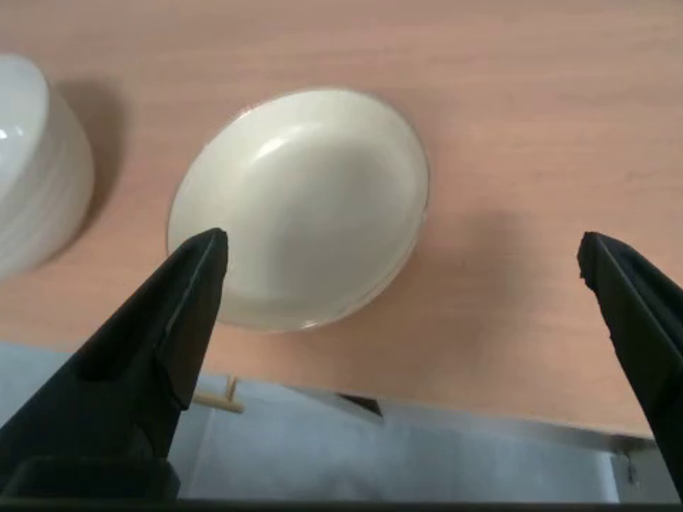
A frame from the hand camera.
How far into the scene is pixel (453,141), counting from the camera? It's about 0.269 metres away.
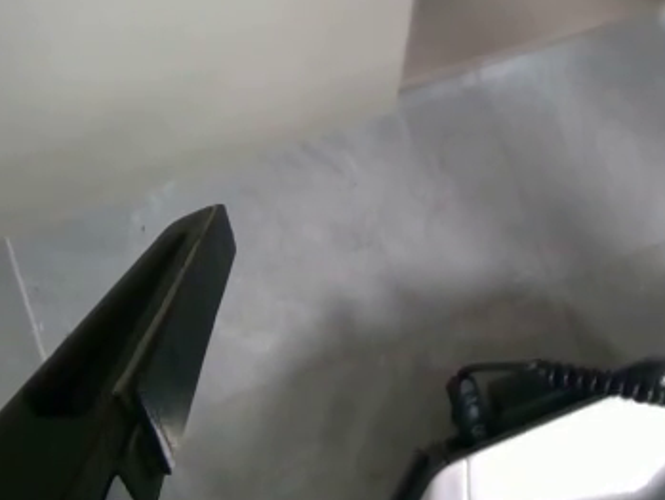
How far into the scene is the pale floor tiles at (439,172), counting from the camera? It's about 0.714 metres away.
